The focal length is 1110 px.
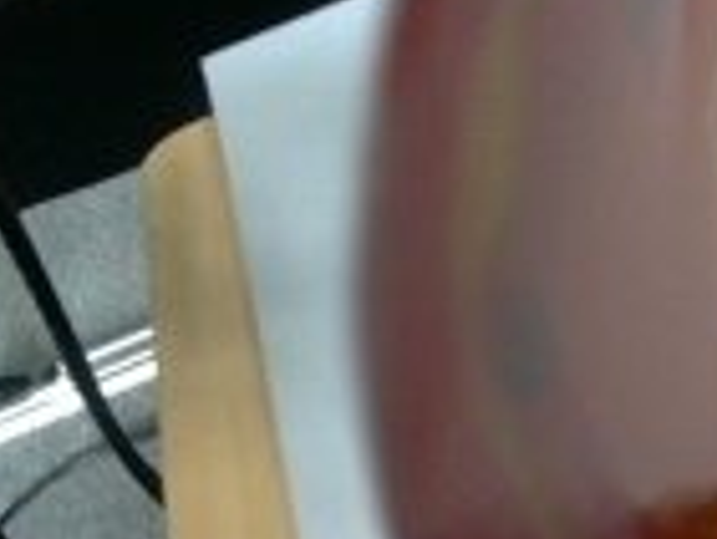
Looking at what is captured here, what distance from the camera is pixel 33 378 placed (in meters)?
1.515

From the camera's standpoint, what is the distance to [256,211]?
1.480ft

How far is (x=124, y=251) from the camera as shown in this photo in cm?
163.8

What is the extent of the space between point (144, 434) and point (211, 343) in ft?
3.205

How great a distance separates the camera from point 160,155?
0.540m

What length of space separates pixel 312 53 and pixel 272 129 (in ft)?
0.184

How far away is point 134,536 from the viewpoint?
4.251 ft

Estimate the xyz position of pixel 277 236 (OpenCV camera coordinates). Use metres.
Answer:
(-0.029, -0.012, 0.434)

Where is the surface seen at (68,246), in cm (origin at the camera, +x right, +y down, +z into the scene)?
(-40.6, -3.1, 169.4)

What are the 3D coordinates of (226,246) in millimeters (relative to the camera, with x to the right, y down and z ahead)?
(-50, -9, 454)

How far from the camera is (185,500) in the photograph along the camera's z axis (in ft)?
1.192

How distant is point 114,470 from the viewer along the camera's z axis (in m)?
1.373

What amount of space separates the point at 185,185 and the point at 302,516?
216 mm

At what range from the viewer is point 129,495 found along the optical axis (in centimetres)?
133.6

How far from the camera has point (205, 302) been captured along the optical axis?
43.6 centimetres
